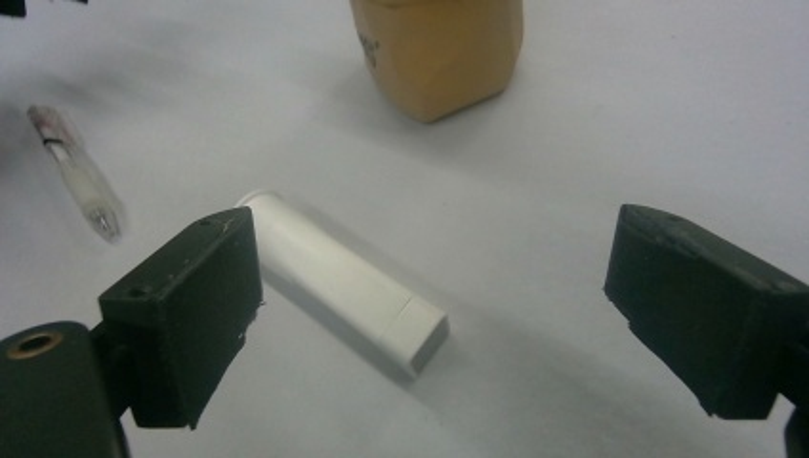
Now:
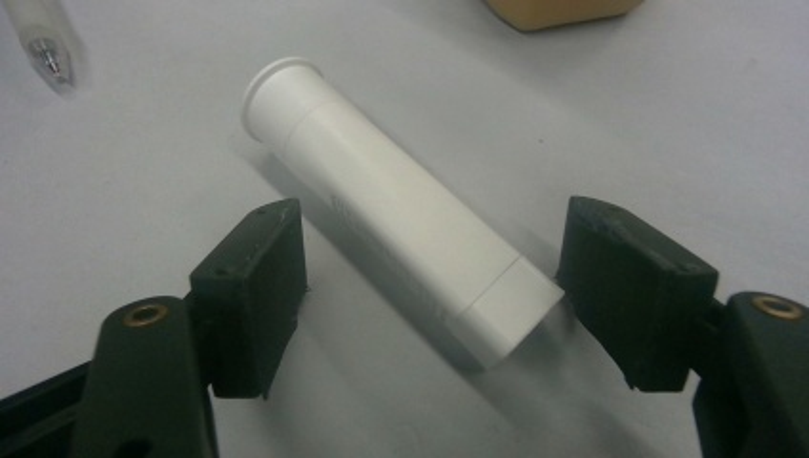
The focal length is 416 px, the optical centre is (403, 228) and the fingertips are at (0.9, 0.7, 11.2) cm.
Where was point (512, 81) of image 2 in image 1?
[421, 162]
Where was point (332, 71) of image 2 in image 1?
[294, 184]
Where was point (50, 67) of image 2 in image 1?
[104, 227]
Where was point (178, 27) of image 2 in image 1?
[184, 177]
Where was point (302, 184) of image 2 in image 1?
[271, 272]
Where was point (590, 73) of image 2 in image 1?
[479, 143]
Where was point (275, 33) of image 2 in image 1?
[251, 166]
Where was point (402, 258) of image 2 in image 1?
[338, 312]
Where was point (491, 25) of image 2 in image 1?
[404, 123]
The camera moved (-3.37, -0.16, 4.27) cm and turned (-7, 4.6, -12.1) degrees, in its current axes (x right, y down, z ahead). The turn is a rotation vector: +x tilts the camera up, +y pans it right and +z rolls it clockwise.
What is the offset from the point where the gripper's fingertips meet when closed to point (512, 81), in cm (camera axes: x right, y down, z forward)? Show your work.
Same point in image 1: (421, 162)
Lens distortion: small
Without the rotation = (421, 162) rotated by (7, -4.6, 12.1) degrees = (407, 111)
Shift in x = 407 - 512 = -105 px
Pixels from centre = 407 - 403 = 4 px
Depth = (focal length * move right - pixels from centre * move ahead) / shift = (416 * (-3.37) - 4 * 4.27) / (-105) = (-1401.92 - 17.08) / (-105) = -1419 / (-105) = 13.5 cm
Right of the camera = (x - centre x) * depth / focal length = (512 - 403) * 13.5 / 416 = 3.5 cm
Down from the camera = (y - centre y) * depth / focal length = (81 - 228) * 13.5 / 416 = -4.8 cm
From the fingertips = (right, down, depth) - fingertips = (3.5, -4.8, 13.5) - (0.9, 0.7, 11.2) = (2.6, -5.5, 2.3) cm
Would closing now pinch that exact spot? no
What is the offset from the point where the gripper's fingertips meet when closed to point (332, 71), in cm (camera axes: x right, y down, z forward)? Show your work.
Same point in image 1: (294, 184)
Lens distortion: small
Without the rotation = (294, 184) rotated by (7, -4.6, 12.1) degrees = (272, 103)
Shift in x = 272 - 332 = -60 px
Pixels from centre = 272 - 403 = -131 px
Depth = (focal length * move right - pixels from centre * move ahead) / shift = (416 * (-3.37) - (-131) * 4.27) / (-60) = (-1401.92 - (-559.37)) / (-60) = -842.55 / (-60) = 14.0 cm
Right of the camera = (x - centre x) * depth / focal length = (332 - 403) * 14.0 / 416 = -2.4 cm
Down from the camera = (y - centre y) * depth / focal length = (71 - 228) * 14.0 / 416 = -5.3 cm
From the fingertips = (right, down, depth) - fingertips = (-2.4, -5.3, 14.0) - (0.9, 0.7, 11.2) = (-3.3, -6.0, 2.8) cm
Would closing now pinch that exact spot? no
